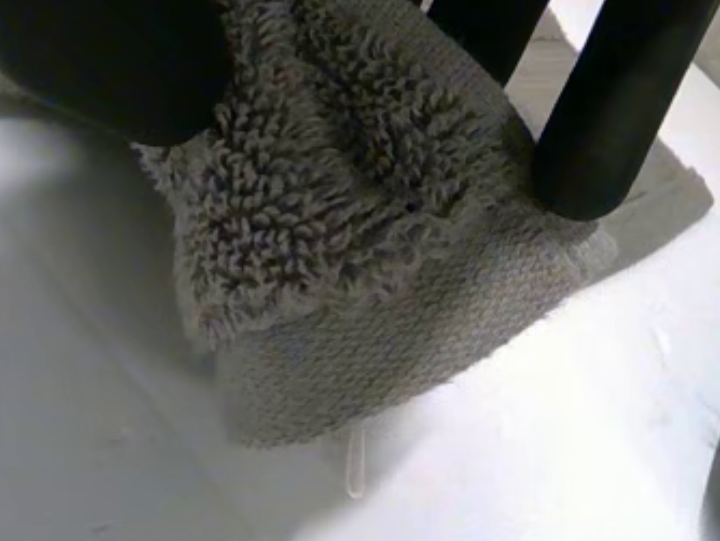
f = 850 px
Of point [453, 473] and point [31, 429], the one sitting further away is point [453, 473].
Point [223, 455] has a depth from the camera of sixteen centimetres.
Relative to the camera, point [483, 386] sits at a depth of twenty-two centimetres.
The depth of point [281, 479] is seventeen centimetres.
